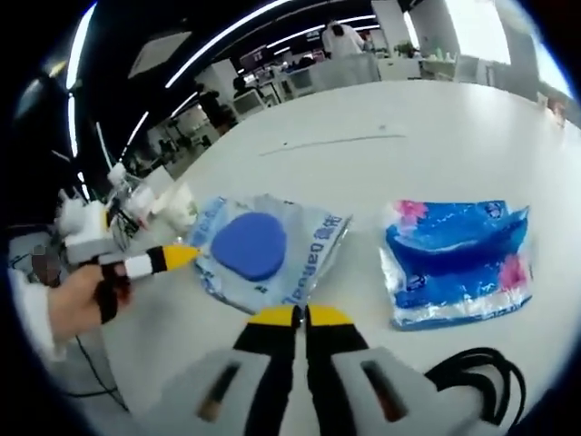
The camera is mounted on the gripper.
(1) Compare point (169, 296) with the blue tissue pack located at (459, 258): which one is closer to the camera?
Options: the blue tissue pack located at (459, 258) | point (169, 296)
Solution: the blue tissue pack located at (459, 258)
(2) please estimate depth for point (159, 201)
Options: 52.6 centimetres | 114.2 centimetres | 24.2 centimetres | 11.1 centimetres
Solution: 24.2 centimetres
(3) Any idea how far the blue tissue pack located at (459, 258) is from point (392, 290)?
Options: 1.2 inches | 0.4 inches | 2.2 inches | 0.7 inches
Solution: 2.2 inches
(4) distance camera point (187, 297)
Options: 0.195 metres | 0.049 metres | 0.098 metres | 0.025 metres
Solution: 0.195 metres
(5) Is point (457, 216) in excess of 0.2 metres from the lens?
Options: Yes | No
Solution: No
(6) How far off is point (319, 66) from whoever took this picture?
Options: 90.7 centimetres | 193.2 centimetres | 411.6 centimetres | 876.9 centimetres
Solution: 90.7 centimetres
